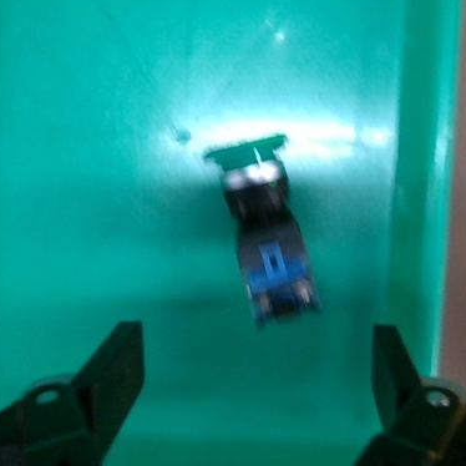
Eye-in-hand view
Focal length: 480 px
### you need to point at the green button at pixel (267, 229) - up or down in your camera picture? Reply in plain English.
Direction: up.

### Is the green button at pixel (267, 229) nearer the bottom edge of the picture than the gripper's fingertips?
No.

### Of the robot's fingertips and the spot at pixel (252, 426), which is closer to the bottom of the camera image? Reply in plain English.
The spot at pixel (252, 426) is closer to the bottom edge than the robot's fingertips.

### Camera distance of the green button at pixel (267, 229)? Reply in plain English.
0.207 metres.

